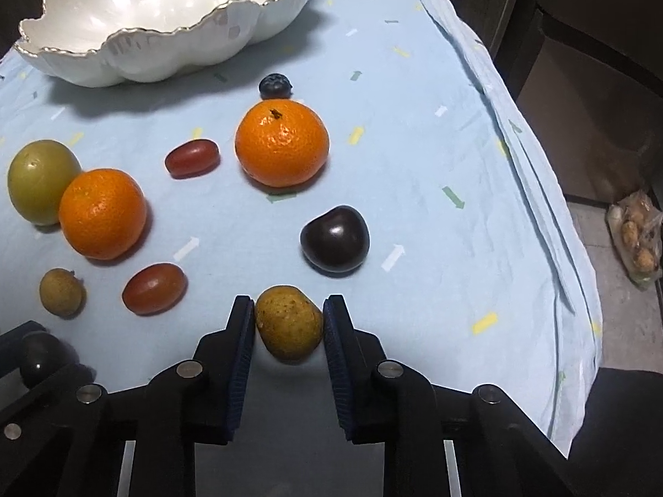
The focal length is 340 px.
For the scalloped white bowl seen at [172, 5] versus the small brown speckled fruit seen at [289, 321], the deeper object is the scalloped white bowl.
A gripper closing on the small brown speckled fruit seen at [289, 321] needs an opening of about 28 mm.
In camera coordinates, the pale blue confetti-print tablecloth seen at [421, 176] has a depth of 173 mm.
